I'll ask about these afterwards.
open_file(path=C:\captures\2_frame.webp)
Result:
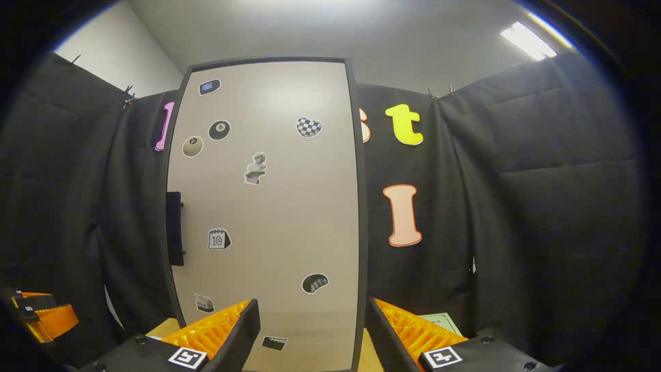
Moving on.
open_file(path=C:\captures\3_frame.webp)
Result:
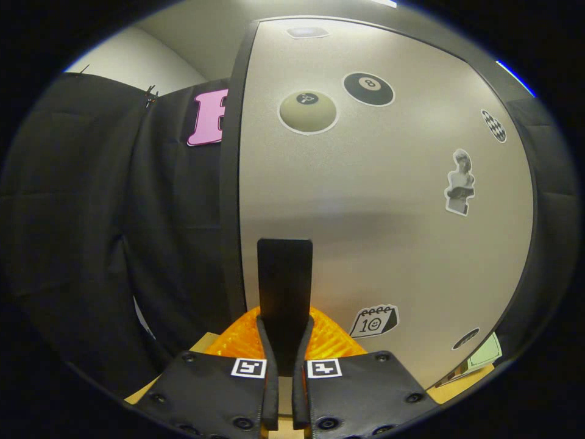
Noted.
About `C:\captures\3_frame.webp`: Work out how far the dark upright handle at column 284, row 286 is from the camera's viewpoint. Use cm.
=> 10.6 centimetres
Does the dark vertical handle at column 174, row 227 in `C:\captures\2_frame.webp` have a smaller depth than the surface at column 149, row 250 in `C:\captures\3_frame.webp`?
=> yep
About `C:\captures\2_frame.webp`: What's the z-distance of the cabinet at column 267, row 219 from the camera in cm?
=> 35.7 centimetres
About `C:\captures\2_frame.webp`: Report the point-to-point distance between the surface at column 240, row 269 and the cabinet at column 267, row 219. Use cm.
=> 11.6 centimetres
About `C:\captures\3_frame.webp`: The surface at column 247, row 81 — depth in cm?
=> 13.6 centimetres
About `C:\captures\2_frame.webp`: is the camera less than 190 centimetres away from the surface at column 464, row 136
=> yep
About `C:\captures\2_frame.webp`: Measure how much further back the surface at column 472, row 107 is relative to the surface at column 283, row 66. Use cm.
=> 51.1 centimetres
